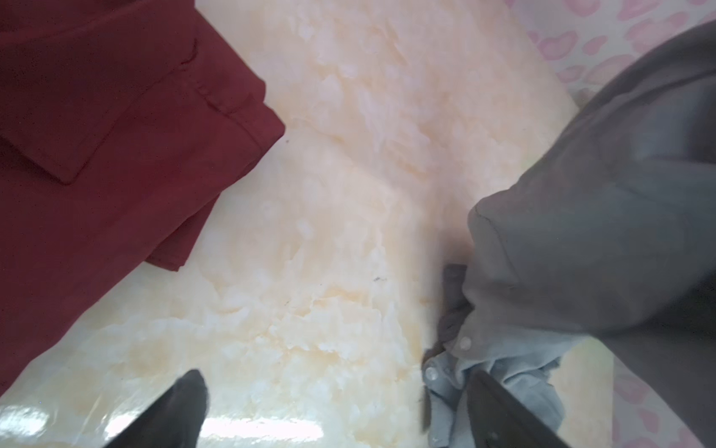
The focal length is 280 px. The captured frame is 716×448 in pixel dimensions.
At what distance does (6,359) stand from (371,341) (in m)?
0.232

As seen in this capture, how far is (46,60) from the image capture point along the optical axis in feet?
0.369

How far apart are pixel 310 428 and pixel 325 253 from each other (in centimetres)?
13.0

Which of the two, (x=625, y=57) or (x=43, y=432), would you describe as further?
(x=625, y=57)

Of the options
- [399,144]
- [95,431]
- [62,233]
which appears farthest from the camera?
[399,144]

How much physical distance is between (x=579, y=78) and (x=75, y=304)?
0.830m

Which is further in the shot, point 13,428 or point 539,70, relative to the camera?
point 539,70

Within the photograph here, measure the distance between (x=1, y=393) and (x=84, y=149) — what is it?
119 mm

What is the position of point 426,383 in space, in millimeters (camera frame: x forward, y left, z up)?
(304, -70, -155)

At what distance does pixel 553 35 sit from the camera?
0.554 m

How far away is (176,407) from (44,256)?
0.109 m

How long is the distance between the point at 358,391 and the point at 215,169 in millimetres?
211

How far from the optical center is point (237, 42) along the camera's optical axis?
0.212 meters

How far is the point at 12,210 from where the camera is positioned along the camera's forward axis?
11.4 cm

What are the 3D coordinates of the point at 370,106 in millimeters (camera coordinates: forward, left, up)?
(288, -11, 110)

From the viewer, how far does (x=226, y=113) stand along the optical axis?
177 millimetres

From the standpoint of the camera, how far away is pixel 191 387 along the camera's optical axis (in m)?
0.082

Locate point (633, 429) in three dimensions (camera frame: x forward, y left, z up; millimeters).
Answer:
(636, -563, -393)

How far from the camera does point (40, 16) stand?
13.0 cm

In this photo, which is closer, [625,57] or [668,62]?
[668,62]

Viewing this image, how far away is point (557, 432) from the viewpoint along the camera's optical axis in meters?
0.471

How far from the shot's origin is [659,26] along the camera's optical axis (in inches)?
20.19

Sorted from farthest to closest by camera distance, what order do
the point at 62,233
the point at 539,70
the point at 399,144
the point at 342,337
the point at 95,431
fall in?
1. the point at 539,70
2. the point at 399,144
3. the point at 342,337
4. the point at 95,431
5. the point at 62,233
